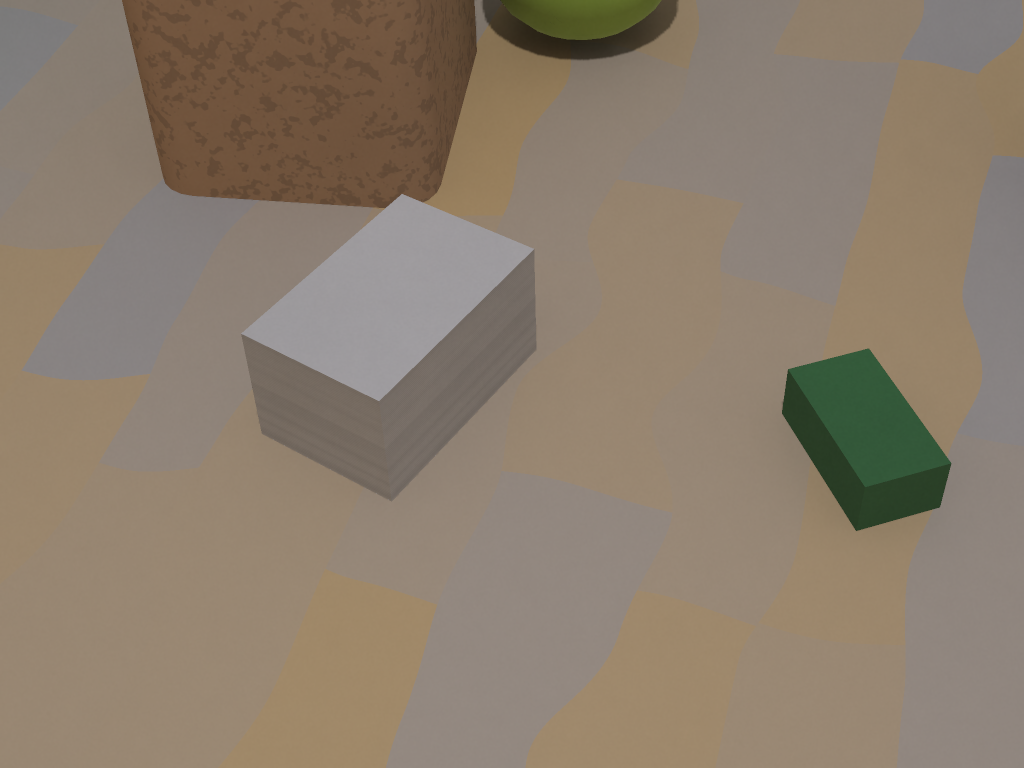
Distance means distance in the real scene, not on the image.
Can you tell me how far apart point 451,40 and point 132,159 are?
0.322ft

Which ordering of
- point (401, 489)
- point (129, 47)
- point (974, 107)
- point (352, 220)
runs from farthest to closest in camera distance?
point (129, 47) > point (974, 107) > point (352, 220) > point (401, 489)

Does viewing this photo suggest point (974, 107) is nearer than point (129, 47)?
Yes

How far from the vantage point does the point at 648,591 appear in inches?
12.97

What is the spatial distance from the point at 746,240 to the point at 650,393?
63 mm

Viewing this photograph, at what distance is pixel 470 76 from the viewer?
1.538ft

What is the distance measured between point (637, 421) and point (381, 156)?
0.106 meters

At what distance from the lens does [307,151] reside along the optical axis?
16.30 inches

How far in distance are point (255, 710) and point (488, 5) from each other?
268 mm

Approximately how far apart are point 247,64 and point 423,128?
4.9 cm

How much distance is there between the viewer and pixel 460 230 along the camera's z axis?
1.200 feet

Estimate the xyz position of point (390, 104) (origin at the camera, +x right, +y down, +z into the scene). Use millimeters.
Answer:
(-31, -72, 400)

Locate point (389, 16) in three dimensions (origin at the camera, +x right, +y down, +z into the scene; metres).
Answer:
(-0.030, -0.091, 0.382)

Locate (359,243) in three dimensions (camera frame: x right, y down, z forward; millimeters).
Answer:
(-36, -33, 363)

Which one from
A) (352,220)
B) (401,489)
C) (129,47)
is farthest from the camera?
(129,47)

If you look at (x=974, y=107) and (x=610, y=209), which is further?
(x=974, y=107)

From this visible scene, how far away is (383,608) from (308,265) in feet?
0.379

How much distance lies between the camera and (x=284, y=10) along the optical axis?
38.4cm

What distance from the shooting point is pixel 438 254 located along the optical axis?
0.360 meters

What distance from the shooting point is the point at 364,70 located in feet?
1.290

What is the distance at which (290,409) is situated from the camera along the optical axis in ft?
1.149

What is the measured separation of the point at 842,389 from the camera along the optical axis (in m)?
0.350

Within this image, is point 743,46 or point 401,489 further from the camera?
point 743,46
